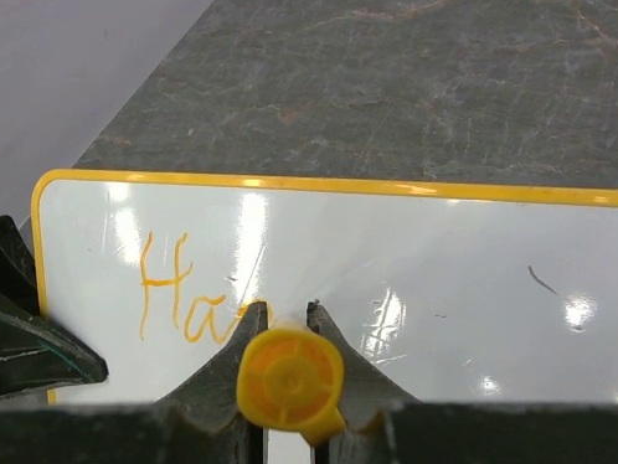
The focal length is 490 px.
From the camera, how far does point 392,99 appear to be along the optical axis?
1.526 ft

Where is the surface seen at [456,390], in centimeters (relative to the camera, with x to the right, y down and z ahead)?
(5.9, 6.3, 19.1)

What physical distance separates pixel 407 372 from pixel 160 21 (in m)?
0.685

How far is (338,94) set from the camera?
0.497 metres

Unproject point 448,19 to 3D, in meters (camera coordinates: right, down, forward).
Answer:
(0.136, -0.208, 0.487)

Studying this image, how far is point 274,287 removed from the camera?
0.725ft

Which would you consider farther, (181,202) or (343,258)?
(181,202)

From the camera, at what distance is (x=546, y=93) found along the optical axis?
0.404 meters

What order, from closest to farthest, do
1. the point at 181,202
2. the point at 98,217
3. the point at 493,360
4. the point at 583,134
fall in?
the point at 493,360 < the point at 181,202 < the point at 98,217 < the point at 583,134

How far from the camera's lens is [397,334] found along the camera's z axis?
0.655 feet

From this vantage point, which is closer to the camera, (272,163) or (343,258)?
(343,258)

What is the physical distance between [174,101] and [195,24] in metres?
0.143

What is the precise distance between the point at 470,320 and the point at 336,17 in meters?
0.463

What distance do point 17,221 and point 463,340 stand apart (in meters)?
0.663

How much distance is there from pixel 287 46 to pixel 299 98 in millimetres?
91

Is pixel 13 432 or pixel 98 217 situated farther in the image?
pixel 98 217

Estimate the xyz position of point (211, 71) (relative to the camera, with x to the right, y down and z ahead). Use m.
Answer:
(-0.120, -0.197, 0.604)

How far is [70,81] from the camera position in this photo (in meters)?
0.657

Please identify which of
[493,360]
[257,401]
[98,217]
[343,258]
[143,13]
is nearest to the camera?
[257,401]

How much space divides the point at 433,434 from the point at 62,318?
29.4 centimetres

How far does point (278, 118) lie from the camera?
1.688 ft

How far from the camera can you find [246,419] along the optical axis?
0.071m

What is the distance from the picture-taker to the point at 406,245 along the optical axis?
7.65 inches
